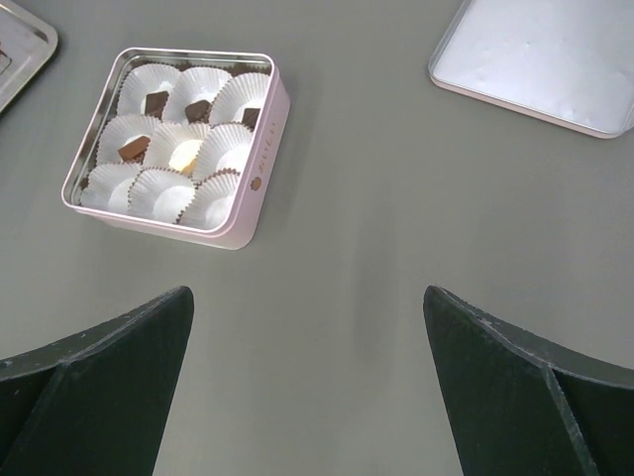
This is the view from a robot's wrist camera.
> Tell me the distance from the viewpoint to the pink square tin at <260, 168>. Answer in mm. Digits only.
362
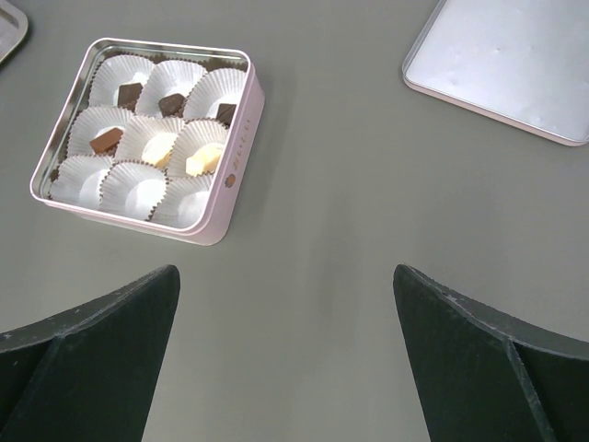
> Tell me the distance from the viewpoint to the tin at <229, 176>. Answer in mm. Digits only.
331
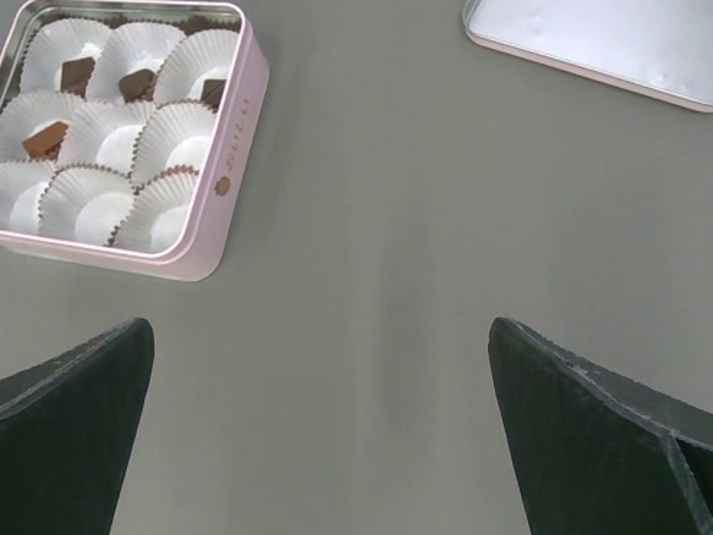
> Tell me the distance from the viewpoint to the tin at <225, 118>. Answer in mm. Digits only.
353
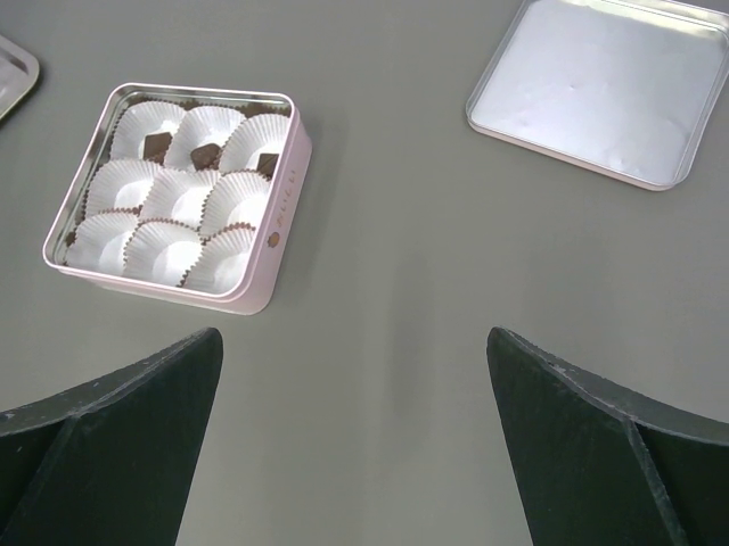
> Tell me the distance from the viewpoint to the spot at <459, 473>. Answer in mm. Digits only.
310
